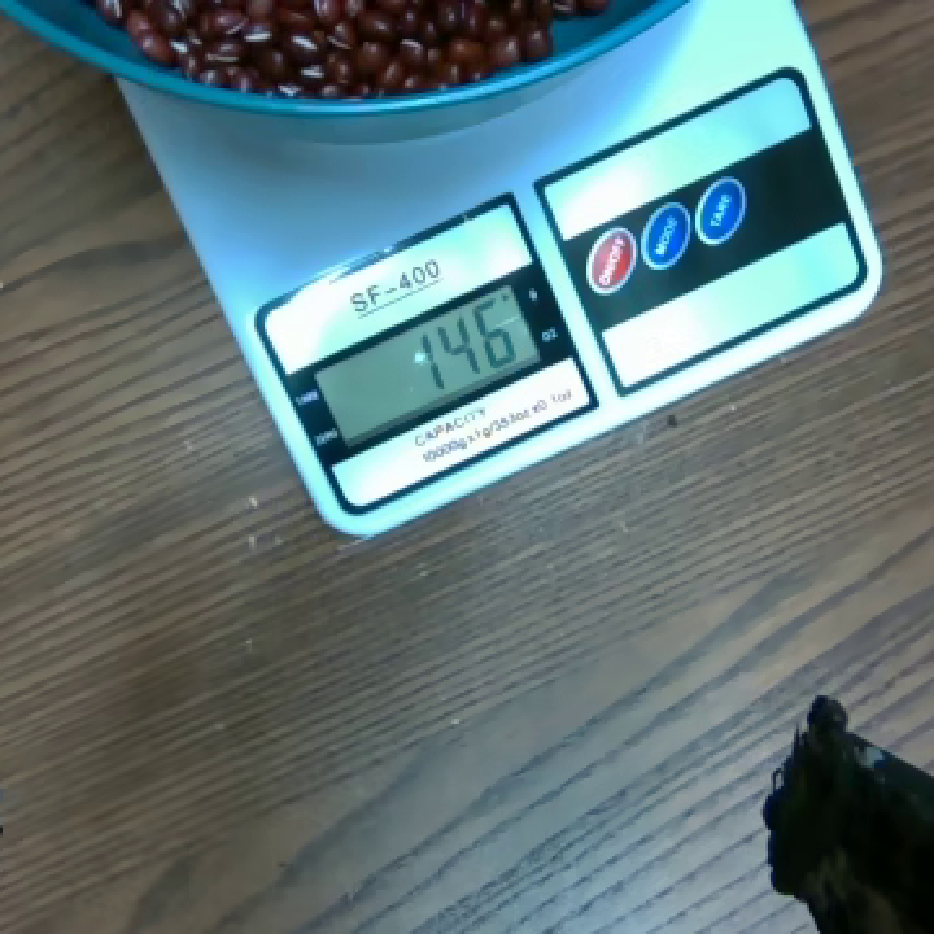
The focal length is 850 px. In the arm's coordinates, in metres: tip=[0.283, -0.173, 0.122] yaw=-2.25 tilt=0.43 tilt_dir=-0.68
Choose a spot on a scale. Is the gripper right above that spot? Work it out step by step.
Scale: at (496, 281)
Going straight down, the gripper lands at: (397, 583)
Offset right in the picture ≈ 0.024 m
Offset up in the picture ≈ 0.077 m
Picture right, in the arm's axes = (cos(yaw), sin(yaw)) = (cos(-2.25), sin(-2.25)) = (-0.628, -0.778)
Picture up, in the arm's axes = (-sin(yaw), cos(yaw)) = (0.778, -0.628)
Move = offset right × picture right + offset up × picture up = 0.024 × (-0.628, -0.778) + 0.077 × (0.778, -0.628) = (0.045, -0.067) m
Goal = tip + move = (0.283, -0.173) + (0.045, -0.067) = (0.328, -0.240) m
Distance to move = √(0.045² + (-0.067)²) = 0.081 m
Lined up (within 0.02 m)? 0.081 ≥ 0.02, so no
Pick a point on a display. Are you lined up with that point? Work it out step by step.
Display: at (468, 346)
Going straight down, the gripper lands at: (397, 583)
Offset right in the picture ≈ 0.017 m
Offset up in the picture ≈ 0.061 m
Picture right, in the arm's axes = (cos(yaw), sin(yaw)) = (cos(-2.25), sin(-2.25)) = (-0.628, -0.778)
Picture up, in the arm's axes = (-sin(yaw), cos(yaw)) = (0.778, -0.628)
Move = offset right × picture right + offset up × picture up = 0.017 × (-0.628, -0.778) + 0.061 × (0.778, -0.628) = (0.037, -0.052) m
Goal = tip + move = (0.283, -0.173) + (0.037, -0.052) = (0.320, -0.225) m
Distance to move = √(0.037² + (-0.052)²) = 0.064 m
Lined up (within 0.02 m)? 0.064 ≥ 0.02, so no
